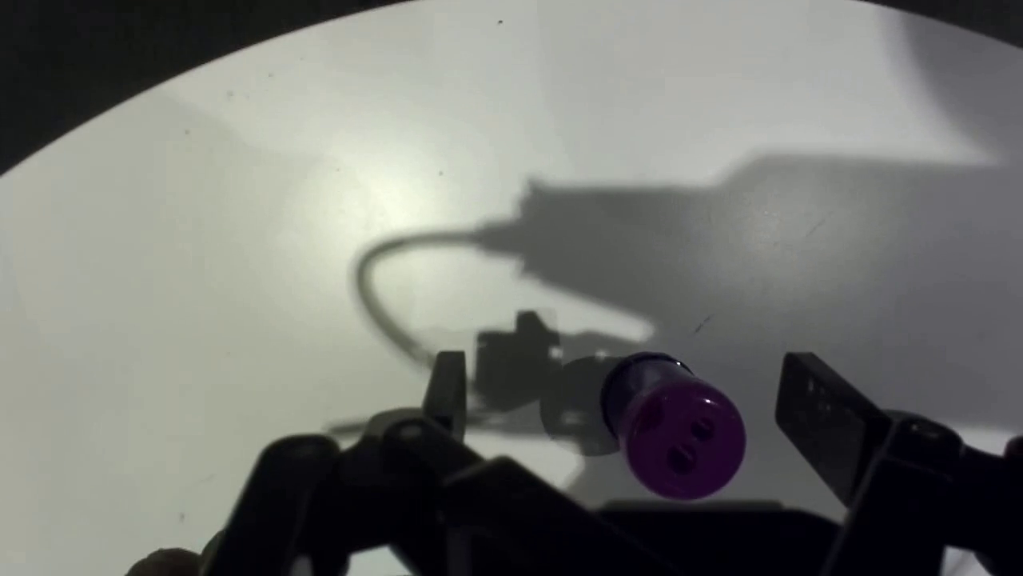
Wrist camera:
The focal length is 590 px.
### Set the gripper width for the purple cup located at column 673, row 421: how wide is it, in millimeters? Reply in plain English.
In reality, the purple cup located at column 673, row 421 is 41 millimeters wide.

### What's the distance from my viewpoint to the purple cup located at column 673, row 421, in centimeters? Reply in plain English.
Measured from the camera, the purple cup located at column 673, row 421 is 21.2 centimeters away.

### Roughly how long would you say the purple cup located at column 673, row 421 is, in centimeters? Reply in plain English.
The span of the purple cup located at column 673, row 421 along its longest direction is 6.8 centimeters.

